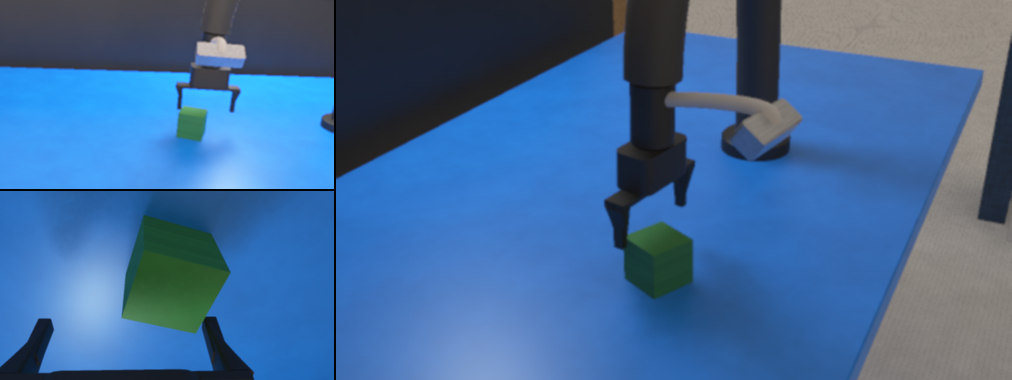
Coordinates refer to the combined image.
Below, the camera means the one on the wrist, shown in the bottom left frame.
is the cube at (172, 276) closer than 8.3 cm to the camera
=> no
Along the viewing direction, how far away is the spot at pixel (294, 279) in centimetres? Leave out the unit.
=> 20.6
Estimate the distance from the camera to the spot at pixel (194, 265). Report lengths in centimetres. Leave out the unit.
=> 13.6
